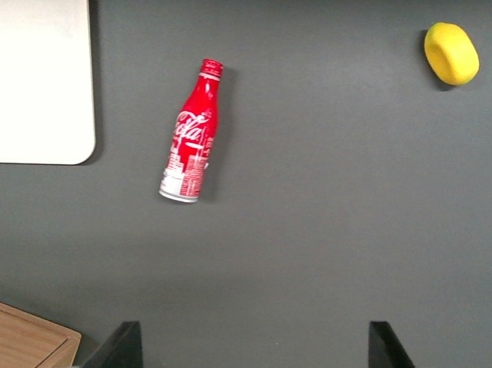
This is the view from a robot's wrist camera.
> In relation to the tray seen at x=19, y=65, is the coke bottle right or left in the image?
Right.
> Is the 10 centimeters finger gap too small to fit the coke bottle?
No.
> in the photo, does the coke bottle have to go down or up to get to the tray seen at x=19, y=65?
Up.
